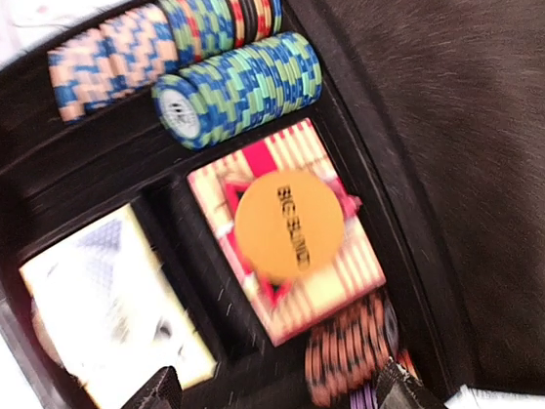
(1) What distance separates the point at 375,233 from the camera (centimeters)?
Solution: 16.0 centimeters
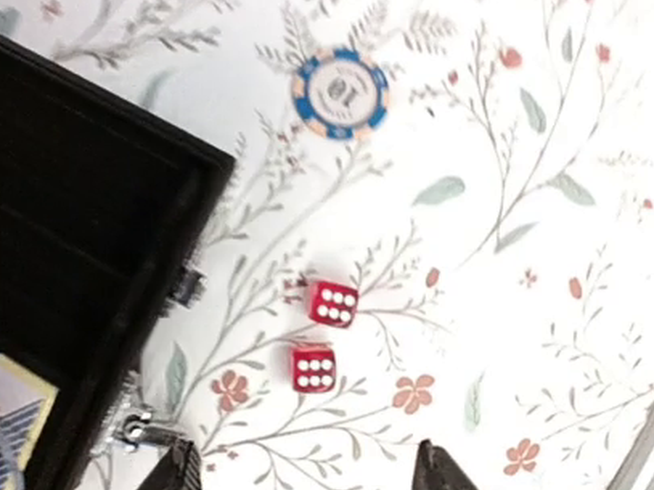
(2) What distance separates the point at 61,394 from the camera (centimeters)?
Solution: 17.5 centimeters
